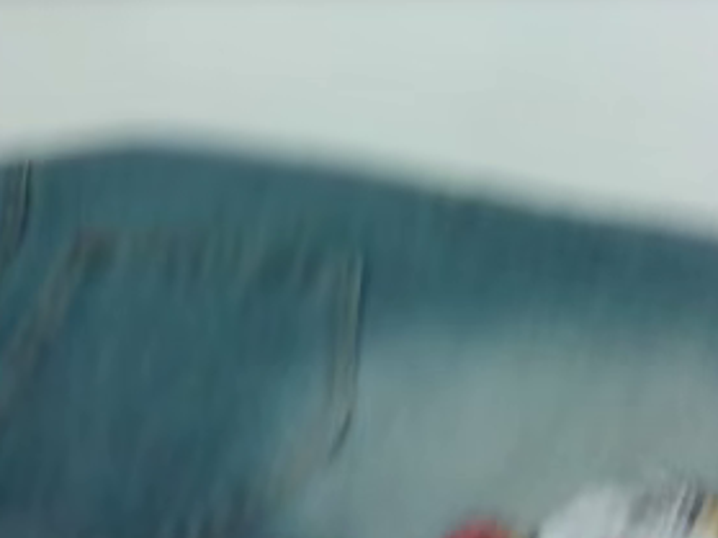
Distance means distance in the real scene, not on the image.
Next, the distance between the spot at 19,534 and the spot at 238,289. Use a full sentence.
The direct distance between the spot at 19,534 and the spot at 238,289 works out to 10.1 centimeters.

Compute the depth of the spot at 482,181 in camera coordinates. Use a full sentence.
From the viewpoint of this photo, the spot at 482,181 is 50.4 centimeters away.

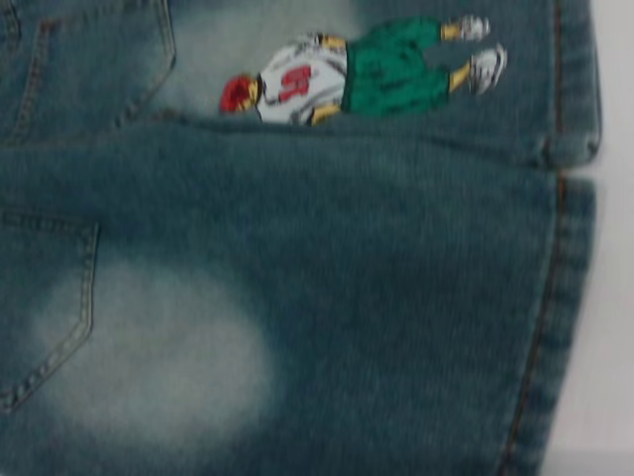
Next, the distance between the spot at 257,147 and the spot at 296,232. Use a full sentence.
The direct distance between the spot at 257,147 and the spot at 296,232 works out to 4.8 centimeters.

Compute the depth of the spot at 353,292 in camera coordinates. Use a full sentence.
From the viewpoint of this photo, the spot at 353,292 is 28.2 centimeters away.

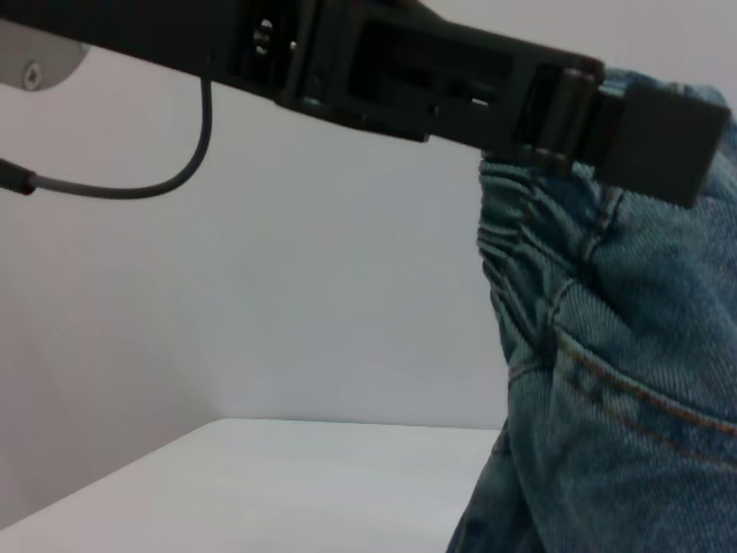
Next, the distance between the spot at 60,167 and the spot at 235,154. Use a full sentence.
The direct distance between the spot at 60,167 and the spot at 235,154 works out to 26.6 centimeters.

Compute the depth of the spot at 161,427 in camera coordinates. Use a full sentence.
From the viewpoint of this photo, the spot at 161,427 is 84.8 centimeters away.

